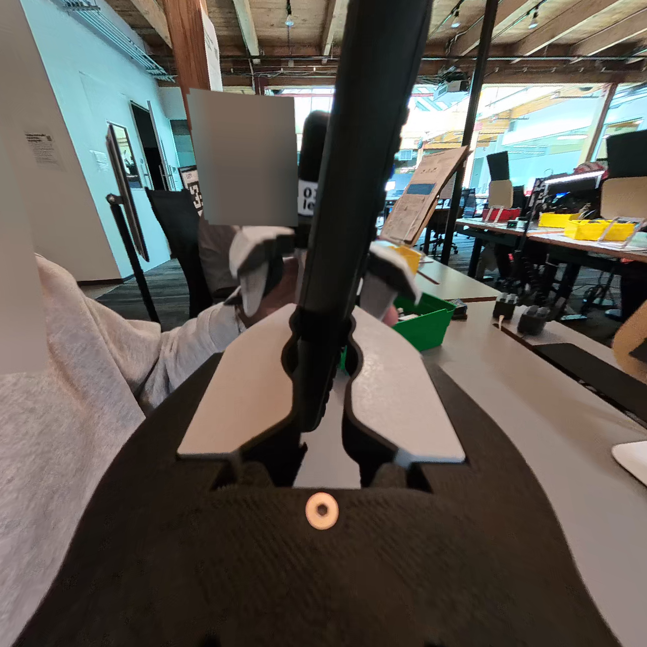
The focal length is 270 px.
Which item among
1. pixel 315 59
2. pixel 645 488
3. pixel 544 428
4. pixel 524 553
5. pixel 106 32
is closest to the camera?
pixel 524 553

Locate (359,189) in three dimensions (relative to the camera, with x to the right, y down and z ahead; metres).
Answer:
(0.012, -0.044, 0.089)

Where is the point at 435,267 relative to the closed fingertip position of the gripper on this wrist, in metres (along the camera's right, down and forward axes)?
(0.521, -0.252, 1.112)

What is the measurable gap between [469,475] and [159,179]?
20.471ft

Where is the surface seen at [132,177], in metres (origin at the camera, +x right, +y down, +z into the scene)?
(-2.896, -2.221, 4.118)

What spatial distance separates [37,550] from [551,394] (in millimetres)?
690

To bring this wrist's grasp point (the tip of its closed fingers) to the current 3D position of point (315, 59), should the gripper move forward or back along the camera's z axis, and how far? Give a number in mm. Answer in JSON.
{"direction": "forward", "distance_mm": 4434}

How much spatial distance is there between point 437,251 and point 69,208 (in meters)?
5.311

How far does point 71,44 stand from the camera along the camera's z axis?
306.9 cm

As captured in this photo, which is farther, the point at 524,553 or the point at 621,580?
the point at 621,580

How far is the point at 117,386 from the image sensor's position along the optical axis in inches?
12.21

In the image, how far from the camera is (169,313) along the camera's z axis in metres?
2.733

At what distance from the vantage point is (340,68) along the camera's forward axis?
0.079 metres

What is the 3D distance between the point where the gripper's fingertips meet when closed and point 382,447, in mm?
88

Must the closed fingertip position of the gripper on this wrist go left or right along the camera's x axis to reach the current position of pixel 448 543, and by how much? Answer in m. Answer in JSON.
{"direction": "right", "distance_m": 0.022}

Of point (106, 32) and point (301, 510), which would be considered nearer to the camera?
point (301, 510)

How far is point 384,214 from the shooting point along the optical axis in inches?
151.52

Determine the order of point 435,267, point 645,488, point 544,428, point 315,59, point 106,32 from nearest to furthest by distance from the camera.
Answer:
1. point 645,488
2. point 544,428
3. point 435,267
4. point 106,32
5. point 315,59

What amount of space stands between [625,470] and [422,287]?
73.8cm

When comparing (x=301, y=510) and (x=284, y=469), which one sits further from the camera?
(x=284, y=469)

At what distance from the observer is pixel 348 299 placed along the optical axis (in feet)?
0.364

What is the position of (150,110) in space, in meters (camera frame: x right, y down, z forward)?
(-2.885, -3.541, 4.517)

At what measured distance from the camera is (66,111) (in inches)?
116.98

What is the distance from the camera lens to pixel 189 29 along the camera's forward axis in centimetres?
138.2

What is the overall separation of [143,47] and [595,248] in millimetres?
6922

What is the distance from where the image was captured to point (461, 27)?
14.823 ft

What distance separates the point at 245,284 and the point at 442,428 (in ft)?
0.454
